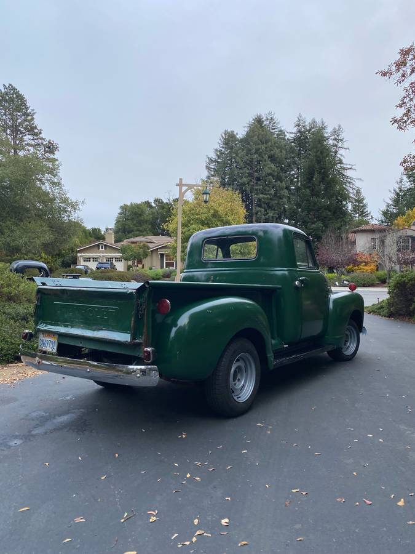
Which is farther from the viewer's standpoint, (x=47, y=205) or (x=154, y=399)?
(x=47, y=205)

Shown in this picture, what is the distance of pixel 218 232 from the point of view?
18.7 feet

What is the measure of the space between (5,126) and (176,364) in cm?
4705

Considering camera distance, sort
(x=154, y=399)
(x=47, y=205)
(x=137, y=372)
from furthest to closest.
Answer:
(x=47, y=205) > (x=154, y=399) > (x=137, y=372)

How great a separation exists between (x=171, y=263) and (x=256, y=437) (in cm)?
5317

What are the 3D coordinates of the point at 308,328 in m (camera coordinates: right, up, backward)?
(1.31, -0.67, -5.27)

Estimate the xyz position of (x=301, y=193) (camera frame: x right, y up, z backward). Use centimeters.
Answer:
(1165, 1032, -5028)

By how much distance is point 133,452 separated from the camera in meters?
3.34

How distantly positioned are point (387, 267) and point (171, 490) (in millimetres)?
35831

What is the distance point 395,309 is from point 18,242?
22.1 meters

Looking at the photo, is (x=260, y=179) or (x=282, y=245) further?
(x=260, y=179)

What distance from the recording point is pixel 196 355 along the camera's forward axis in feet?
11.4

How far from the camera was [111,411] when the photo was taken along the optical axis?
14.2 feet

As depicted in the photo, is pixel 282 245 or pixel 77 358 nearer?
pixel 77 358

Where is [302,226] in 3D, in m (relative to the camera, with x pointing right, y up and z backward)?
(11.55, 6.11, -49.53)

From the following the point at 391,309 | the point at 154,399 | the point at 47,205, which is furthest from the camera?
the point at 47,205

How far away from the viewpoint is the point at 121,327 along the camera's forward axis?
136 inches

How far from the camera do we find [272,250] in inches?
202

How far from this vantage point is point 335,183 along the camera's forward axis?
5047cm

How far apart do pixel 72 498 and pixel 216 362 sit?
1575 millimetres

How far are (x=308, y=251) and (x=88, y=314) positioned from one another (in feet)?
11.1

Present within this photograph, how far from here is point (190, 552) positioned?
2150 mm

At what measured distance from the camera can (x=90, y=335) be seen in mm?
3658
